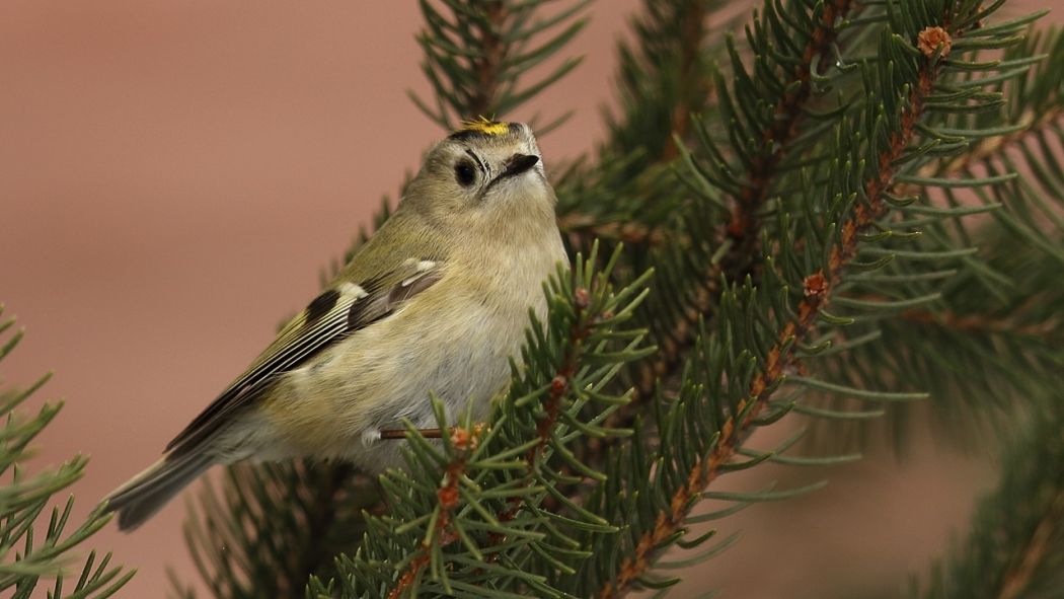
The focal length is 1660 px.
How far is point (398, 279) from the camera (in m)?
0.258
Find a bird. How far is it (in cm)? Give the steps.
Position in the image: (389, 324)
Edges: (122, 529), (549, 184)
Span in the image = √((549 - 122)² + (529 - 184)²) = 549 px
True span ≈ 8.3 cm
Depth = focal length × true span / span in the image = 1660 × 8.3 / 549 = 25.1 cm
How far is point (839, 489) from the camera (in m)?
0.283
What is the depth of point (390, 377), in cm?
24.0
